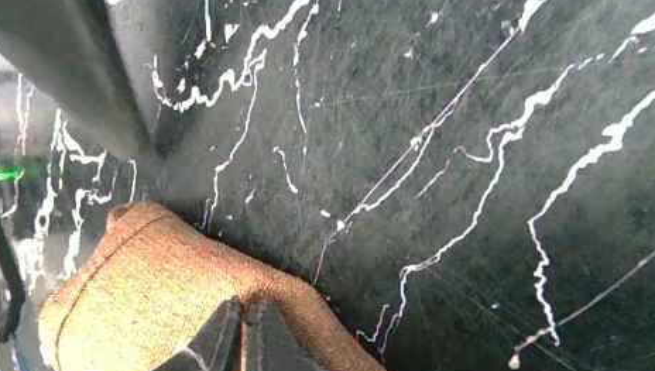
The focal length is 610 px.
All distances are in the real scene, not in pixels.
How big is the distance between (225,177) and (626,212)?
106 mm

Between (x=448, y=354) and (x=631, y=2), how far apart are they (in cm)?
6.8

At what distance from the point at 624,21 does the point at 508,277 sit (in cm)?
4.4

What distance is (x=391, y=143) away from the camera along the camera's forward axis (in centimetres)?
12.6

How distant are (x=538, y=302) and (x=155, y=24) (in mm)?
141

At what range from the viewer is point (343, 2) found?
0.131 metres

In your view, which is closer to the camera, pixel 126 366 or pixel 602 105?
pixel 602 105

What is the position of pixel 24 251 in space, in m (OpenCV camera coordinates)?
(-0.173, 0.037, 0.333)

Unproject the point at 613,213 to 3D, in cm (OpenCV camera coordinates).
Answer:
(4.2, 0.4, 9.5)

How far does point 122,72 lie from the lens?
0.597 ft

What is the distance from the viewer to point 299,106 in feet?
0.475

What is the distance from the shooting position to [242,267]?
15.1 cm

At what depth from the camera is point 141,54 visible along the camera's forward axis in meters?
0.199

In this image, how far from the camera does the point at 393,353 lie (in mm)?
131

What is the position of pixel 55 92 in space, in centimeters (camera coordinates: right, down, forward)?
(-8.7, -3.0, 19.1)

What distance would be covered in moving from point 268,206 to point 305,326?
1.43 inches

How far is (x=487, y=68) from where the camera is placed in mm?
108

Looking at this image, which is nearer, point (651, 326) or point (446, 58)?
point (651, 326)

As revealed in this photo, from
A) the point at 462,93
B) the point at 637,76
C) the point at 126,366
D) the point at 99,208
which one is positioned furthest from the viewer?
the point at 99,208

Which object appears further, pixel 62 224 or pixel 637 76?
pixel 62 224

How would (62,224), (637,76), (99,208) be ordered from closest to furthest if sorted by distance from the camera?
(637,76) → (99,208) → (62,224)

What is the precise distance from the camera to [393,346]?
0.130m

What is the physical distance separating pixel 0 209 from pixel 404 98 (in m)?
0.323
